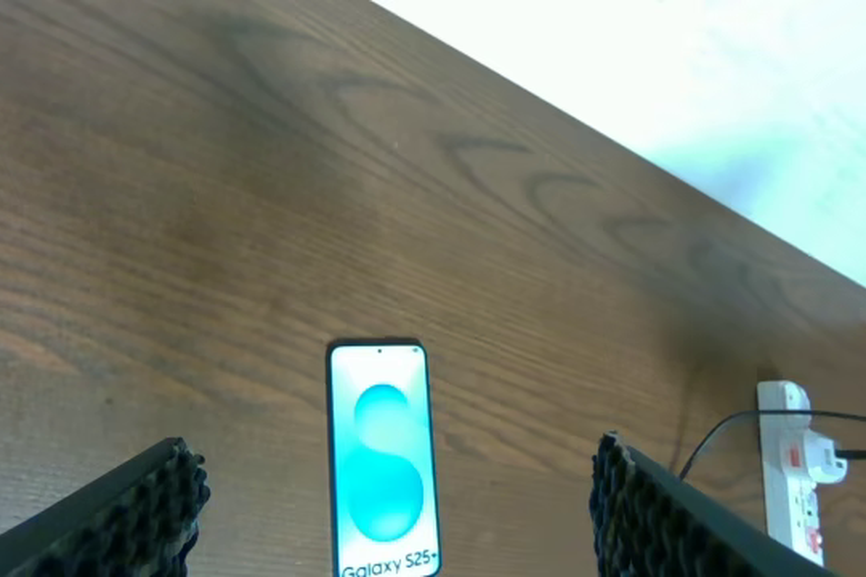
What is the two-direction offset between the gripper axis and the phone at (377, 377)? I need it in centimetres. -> left 1.7 cm / down 14.0 cm
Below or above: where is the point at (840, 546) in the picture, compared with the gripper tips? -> below
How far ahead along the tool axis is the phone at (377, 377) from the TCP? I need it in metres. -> 0.224 m
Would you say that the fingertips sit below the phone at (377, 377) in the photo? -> yes
